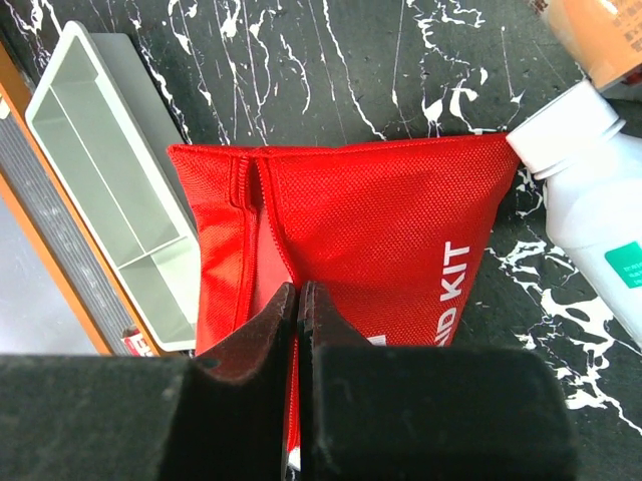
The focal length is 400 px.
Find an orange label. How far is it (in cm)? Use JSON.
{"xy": [600, 30], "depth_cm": 10.3}
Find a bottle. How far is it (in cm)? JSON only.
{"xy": [572, 145], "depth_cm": 12.1}
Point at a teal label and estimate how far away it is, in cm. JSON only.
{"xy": [625, 260], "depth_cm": 11.7}
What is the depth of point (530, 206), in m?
0.17
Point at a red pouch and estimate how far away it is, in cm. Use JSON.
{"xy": [384, 222], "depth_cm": 14.4}
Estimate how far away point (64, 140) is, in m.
0.34
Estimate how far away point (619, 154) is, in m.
0.12
